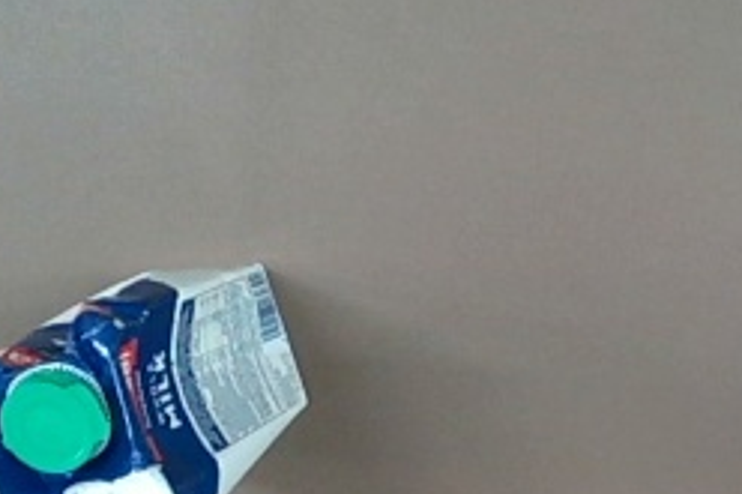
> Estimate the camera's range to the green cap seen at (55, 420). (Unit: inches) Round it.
14
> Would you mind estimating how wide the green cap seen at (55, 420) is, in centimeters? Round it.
3
